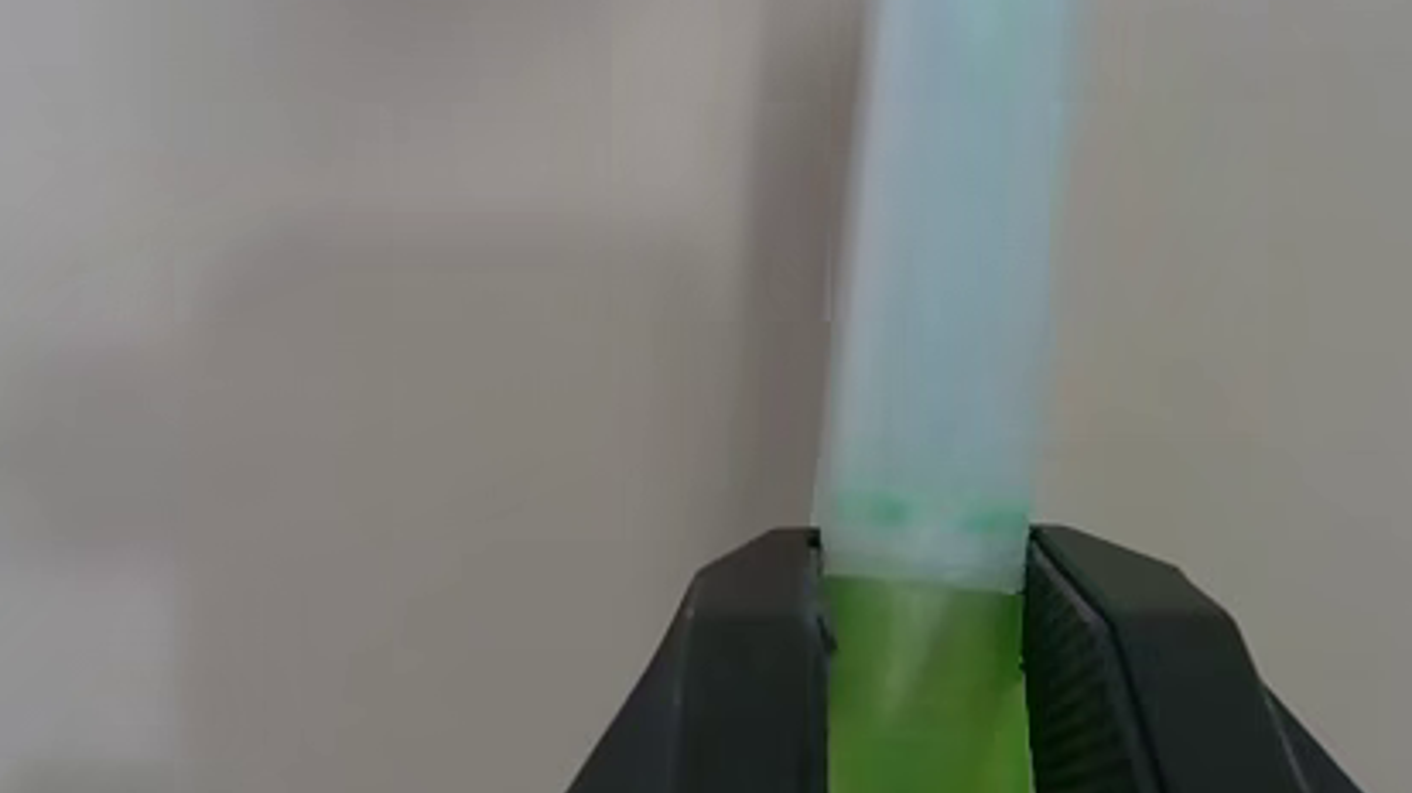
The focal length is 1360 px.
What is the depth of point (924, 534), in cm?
9.1
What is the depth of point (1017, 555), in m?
0.09
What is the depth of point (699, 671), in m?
0.07
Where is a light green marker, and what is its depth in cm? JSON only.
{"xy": [972, 56], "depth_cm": 9.4}
